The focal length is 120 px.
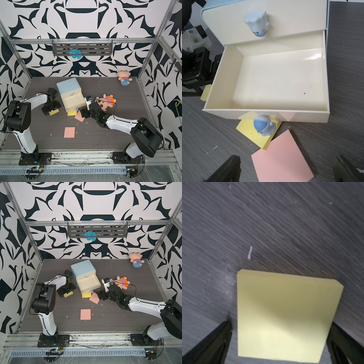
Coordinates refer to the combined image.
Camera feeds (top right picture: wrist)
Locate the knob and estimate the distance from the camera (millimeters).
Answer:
[263,126], 159 millimeters

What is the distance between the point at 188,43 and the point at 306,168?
291mm

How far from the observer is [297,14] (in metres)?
0.148

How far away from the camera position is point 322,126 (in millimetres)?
203

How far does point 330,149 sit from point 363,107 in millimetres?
91

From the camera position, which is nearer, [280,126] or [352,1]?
[280,126]

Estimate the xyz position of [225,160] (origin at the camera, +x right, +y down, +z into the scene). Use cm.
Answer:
(-8.6, 12.1, 23.8)

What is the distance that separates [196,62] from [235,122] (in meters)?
0.128

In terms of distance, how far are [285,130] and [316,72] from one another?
0.113m

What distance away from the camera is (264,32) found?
16.0cm

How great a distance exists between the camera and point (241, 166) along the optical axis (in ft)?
0.729

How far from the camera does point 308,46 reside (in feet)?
0.656

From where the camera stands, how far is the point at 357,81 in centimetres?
21.7

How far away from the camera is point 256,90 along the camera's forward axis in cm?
21.7

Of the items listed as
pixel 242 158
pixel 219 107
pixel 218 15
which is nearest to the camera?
pixel 218 15

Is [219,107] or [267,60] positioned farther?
[267,60]

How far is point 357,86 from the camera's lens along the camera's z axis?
0.213 metres

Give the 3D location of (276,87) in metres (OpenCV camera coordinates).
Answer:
(0.006, -0.005, 0.204)
